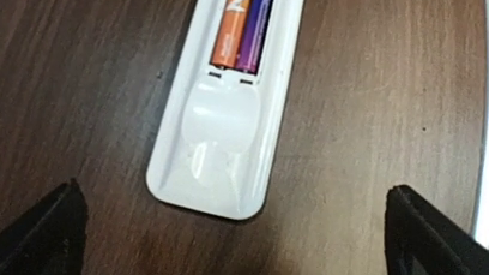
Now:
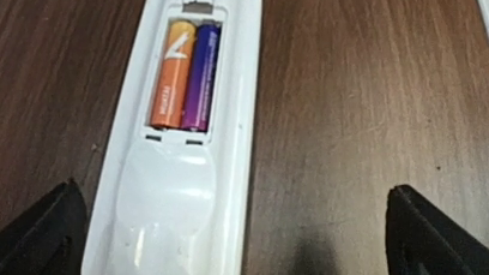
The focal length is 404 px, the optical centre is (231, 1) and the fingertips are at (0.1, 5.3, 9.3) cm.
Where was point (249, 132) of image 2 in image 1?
[287, 78]
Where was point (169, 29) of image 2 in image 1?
out of view
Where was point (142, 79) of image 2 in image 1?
[207, 25]
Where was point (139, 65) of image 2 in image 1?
[205, 13]
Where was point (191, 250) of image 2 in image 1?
[235, 164]
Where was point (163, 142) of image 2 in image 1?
[222, 79]
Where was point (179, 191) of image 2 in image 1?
[231, 118]
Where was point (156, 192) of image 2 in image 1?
[213, 118]
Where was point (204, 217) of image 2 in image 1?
[248, 141]
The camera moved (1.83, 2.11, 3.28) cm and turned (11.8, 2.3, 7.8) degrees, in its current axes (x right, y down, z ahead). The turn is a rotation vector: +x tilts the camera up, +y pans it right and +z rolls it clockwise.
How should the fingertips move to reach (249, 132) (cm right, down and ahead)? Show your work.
In image 1: (287, 78)
Lens distortion: small
With the camera's turn undone = (287, 78) rotated by (-11.8, -2.3, -7.8) degrees = (290, 160)
Shift in x = 290 - 249 = 41 px
Pixels from centre = 290 - 231 = 59 px
Depth = (focal length * move right - pixels from centre * move ahead) / shift = (404 * 1.83 - 59 * 3.28) / 41 = (739.32 - 193.52) / 41 = 545.8 / 41 = 13.3 cm
Right of the camera ~ 0.6 cm
Down from the camera ~ 4.5 cm
From the fingertips = (right, down, depth) - fingertips = (0.6, 4.5, 13.3) - (0.1, 5.3, 9.3) = (0.5, -0.8, 4.0) cm
If I closed now, would that point be between the fingertips? no
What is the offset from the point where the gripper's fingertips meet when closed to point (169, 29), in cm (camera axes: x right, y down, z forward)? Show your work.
In image 1: out of view, so can't triangulate
Estimated depth ~ 15.5 cm
Right of the camera = (x - centre x) * depth / focal length = (169 - 231) * 15.5 / 404 = -2.4 cm
Down from the camera = (y - centre y) * depth / focal length = (29 - 1) * 15.5 / 404 = 1.1 cm
From the fingertips = (right, down, depth) - fingertips = (-2.4, 1.1, 15.5) - (0.1, 5.3, 9.3) = (-2.5, -4.2, 6.2) cm
If I closed now, would that point be between the fingertips? no
